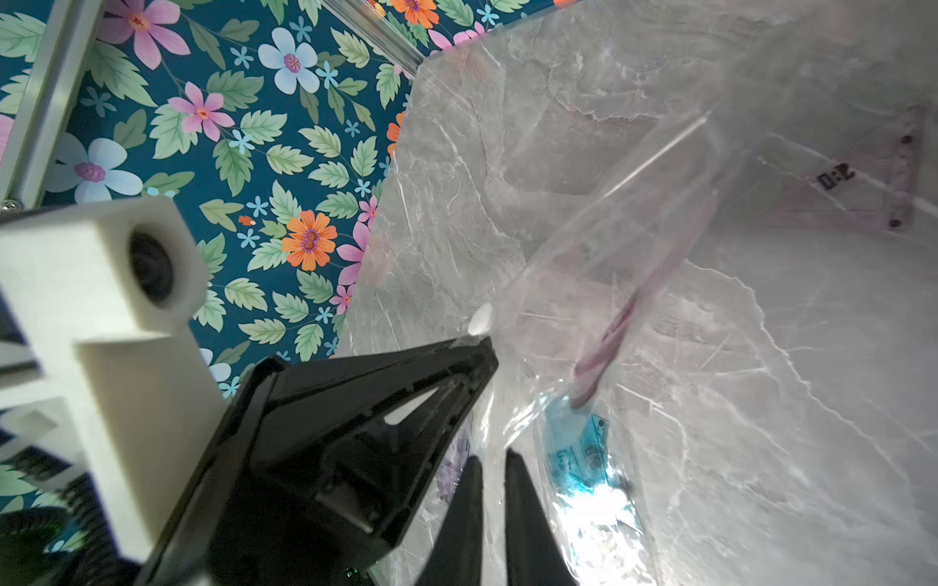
### How far should the hand move laterally to line up with the ruler (mm)? Just the number. Count right as positive.
237

### How much do I need to move up or down, in my own frame, to center the gripper on the ruler (mm)? Just the number. Count down as positive.
-44

### Is the ruler still farther away than 400 millimeters along the line the tool tip is pointing?
No

